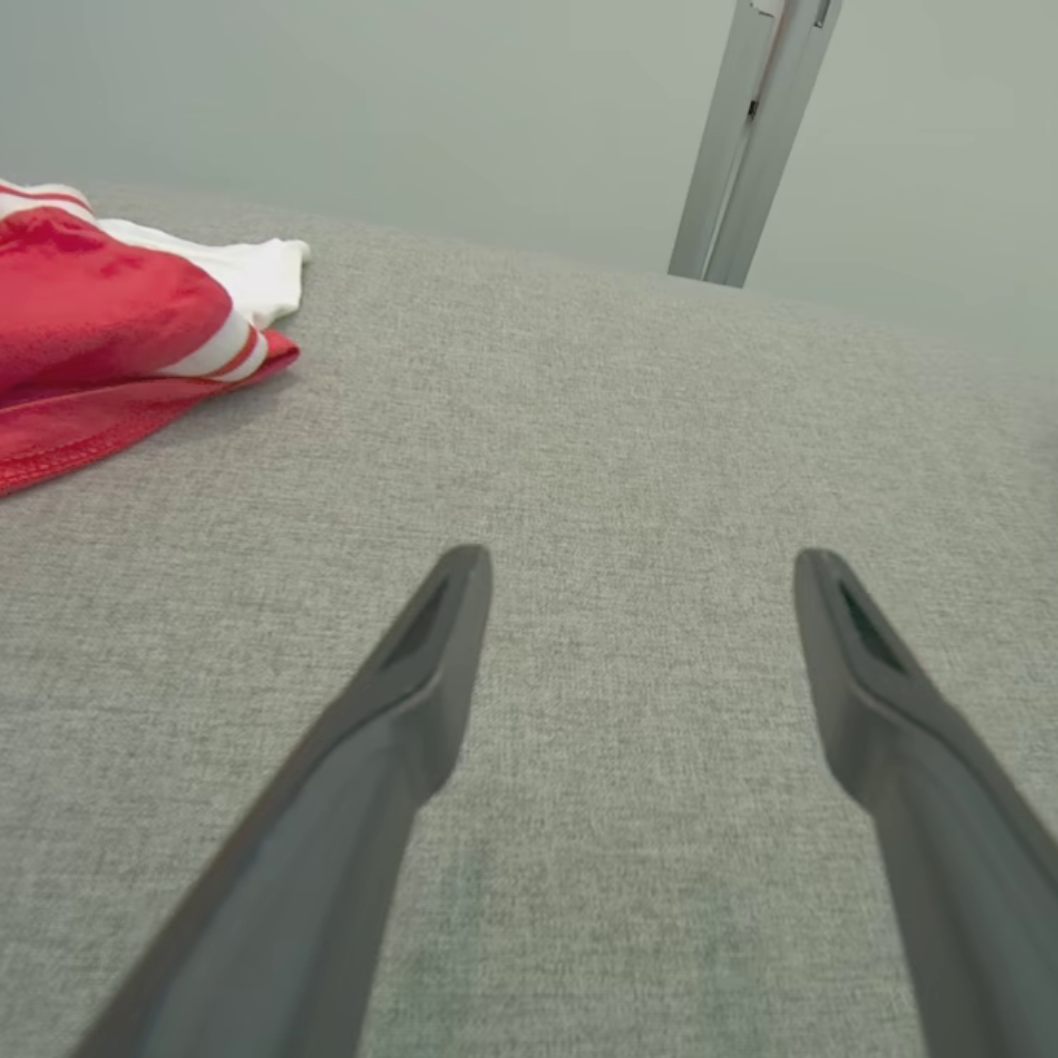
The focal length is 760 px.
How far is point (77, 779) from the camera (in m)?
0.139
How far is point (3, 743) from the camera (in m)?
0.141
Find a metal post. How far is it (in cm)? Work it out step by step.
Pixel: (762, 144)
Edge pixels: (705, 123), (793, 148)
Span in pixels = sqrt((793 - 705)^2 + (148 - 123)^2) = 91 px
True span: about 7.8 cm
Depth = focal length * true span / span in pixels = 760 * 7.8 / 91 = 65.1 cm
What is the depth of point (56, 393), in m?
0.185
